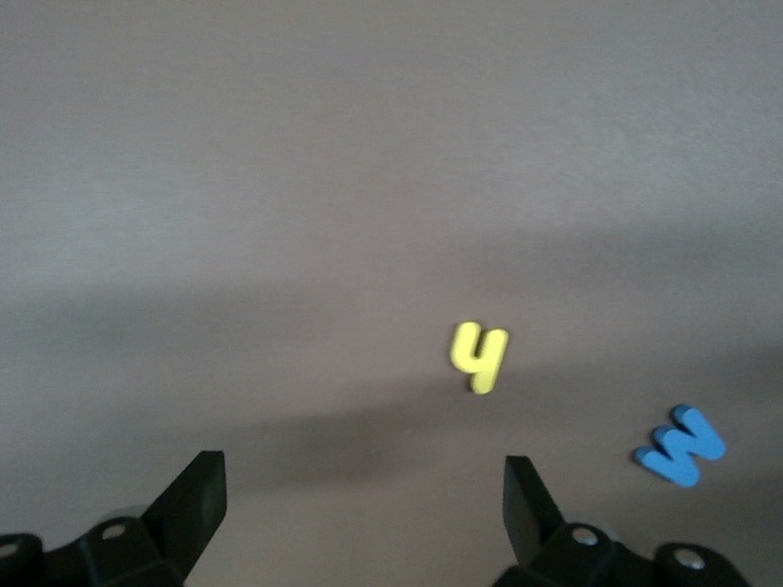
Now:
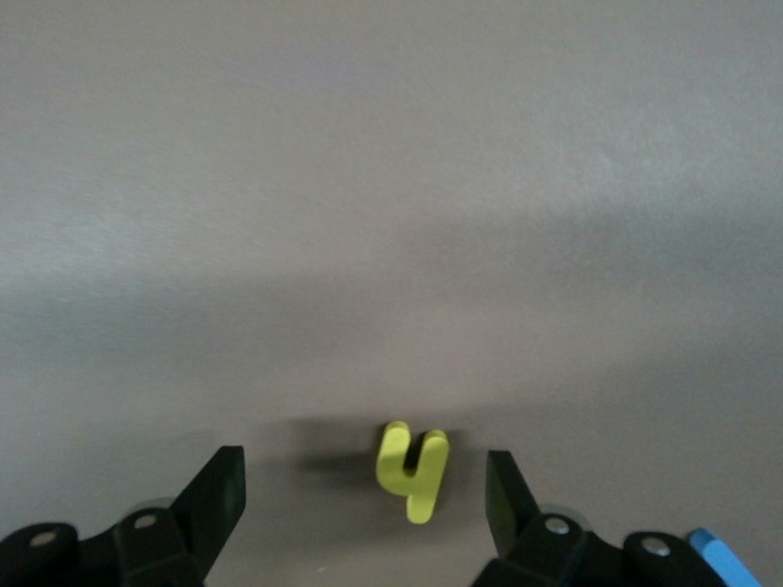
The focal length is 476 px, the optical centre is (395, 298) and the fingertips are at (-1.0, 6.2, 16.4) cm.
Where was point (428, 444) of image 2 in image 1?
[488, 335]
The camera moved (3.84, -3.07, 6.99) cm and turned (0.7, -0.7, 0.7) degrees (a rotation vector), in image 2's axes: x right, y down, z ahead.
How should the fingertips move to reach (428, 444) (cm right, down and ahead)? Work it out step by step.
In image 1: (488, 335)
Lens distortion: small
Without the rotation = (488, 335) rotated by (-0.7, 0.7, -0.7) degrees = (495, 340)
Disparity in y = 340 - 444 = -104 px
Pixels from centre = 340 - 298 = 42 px
Depth = (focal length * move down - pixels from centre * move ahead) / disparity = (476 * (-3.07) - 42 * 6.99) / (-104) = (-1461.32 - 293.58) / (-104) = -1754.9 / (-104) = 16.9 cm
Right of the camera = (x - centre x) * depth / focal length = (428 - 395) * 16.9 / 476 = 1.2 cm
Down from the camera = (y - centre y) * depth / focal length = (444 - 298) * 16.9 / 476 = 5.2 cm
Offset = (right, down, depth) - fingertips = (1.2, 5.2, 16.9) - (-1.0, 6.2, 16.4) = (2.2, -1.0, 0.5) cm
Would the fingertips close on that exact spot? maybe
